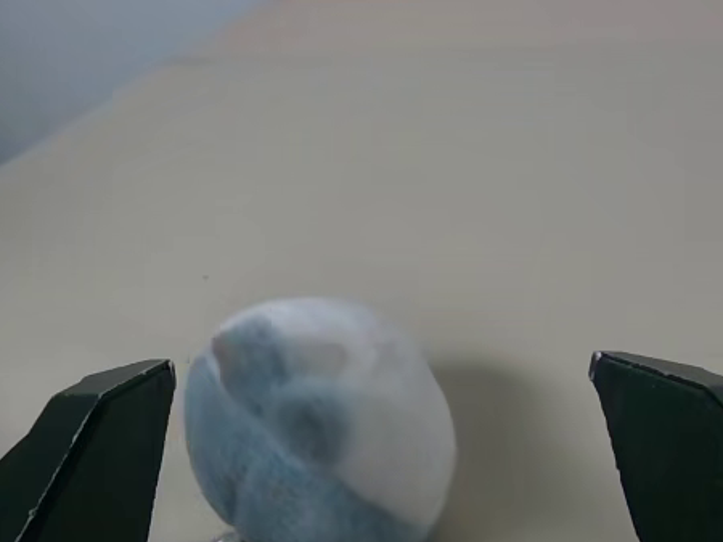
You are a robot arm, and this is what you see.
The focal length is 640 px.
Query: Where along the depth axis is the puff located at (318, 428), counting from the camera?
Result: 0.131 m
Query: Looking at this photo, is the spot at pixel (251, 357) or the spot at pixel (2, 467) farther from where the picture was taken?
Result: The spot at pixel (251, 357)
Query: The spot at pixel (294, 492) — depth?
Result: 0.139 m
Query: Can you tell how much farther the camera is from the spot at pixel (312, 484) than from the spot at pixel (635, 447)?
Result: 0.045 m
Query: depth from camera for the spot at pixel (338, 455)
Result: 0.134 m
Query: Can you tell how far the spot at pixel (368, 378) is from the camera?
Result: 0.146 m
